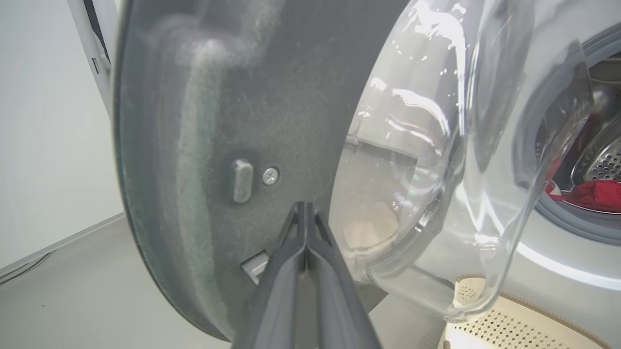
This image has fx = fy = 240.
the point at (553, 249) camera distance: 37.9 centimeters
the point at (563, 200) observed depth: 37.8 centimeters
camera range to the point at (550, 214): 36.8 centimeters
sensor-to-point at (540, 271) distance: 39.7 centimeters
point-to-point distance the point at (563, 200)–the point at (553, 249): 8.5 centimeters
